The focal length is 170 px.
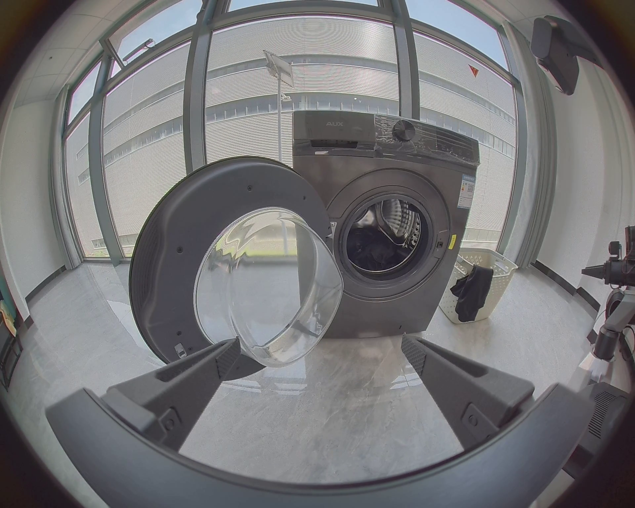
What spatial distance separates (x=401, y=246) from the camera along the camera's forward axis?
66.7 cm

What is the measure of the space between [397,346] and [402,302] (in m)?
0.231

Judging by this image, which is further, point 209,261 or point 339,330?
point 339,330

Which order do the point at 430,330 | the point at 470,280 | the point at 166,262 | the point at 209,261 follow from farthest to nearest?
the point at 430,330 > the point at 470,280 > the point at 209,261 > the point at 166,262

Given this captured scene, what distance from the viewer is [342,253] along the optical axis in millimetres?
538

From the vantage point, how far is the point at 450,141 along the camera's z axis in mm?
365

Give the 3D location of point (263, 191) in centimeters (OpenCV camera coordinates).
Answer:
(-8.4, -9.7, 25.3)

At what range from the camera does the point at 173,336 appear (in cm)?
18.1

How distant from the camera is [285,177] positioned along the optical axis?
281 millimetres

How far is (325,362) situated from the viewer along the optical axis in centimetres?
62.1

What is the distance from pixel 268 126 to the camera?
965mm

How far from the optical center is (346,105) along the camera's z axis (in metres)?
0.906

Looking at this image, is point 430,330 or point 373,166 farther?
point 430,330

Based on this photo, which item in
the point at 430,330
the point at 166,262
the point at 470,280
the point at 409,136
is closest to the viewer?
the point at 166,262

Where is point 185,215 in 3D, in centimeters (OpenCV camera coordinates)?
(-15.7, -4.5, 17.2)

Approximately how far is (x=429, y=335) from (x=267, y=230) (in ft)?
2.856

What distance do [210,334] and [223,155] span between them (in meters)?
1.228

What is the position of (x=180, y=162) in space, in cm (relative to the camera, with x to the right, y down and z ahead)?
(-95.6, -63.5, 91.3)

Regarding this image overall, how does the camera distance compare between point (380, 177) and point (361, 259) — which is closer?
point (380, 177)

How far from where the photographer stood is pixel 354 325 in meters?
0.677

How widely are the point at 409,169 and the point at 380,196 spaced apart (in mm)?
115

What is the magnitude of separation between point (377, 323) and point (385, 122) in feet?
2.339

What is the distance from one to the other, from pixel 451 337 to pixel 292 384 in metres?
0.771
